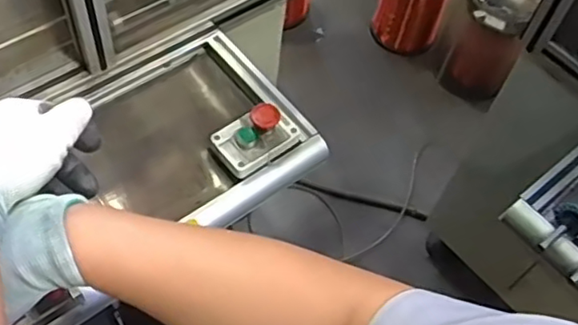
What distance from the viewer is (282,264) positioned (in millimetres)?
410

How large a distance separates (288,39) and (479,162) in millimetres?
1107

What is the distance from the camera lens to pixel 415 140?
1919 mm

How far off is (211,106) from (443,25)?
1484mm

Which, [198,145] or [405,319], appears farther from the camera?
[198,145]

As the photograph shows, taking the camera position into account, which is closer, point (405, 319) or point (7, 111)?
point (405, 319)

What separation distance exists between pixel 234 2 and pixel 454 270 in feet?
3.57

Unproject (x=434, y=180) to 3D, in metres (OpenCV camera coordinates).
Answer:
(0.443, 0.056, 1.934)

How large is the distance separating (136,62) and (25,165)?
556 millimetres

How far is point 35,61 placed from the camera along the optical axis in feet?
2.89

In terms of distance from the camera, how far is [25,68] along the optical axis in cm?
87.5

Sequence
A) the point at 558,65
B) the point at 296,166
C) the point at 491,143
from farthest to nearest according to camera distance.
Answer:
the point at 491,143 → the point at 558,65 → the point at 296,166

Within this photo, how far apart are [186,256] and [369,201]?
154.7 centimetres

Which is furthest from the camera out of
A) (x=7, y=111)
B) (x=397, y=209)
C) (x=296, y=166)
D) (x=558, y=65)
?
(x=397, y=209)

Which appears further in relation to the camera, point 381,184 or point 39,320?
point 381,184

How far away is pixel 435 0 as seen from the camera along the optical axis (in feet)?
6.98

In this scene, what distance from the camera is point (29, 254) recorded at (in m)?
0.38

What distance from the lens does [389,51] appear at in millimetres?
2378

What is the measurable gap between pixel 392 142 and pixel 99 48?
1.21 metres

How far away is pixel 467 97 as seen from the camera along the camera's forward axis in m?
2.27

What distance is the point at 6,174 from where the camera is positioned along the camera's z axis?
1.254 feet

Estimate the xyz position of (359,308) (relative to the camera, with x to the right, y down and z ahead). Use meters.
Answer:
(0.046, 0.097, 0.416)

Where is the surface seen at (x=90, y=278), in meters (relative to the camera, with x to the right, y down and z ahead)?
(-0.123, 0.072, 0.385)
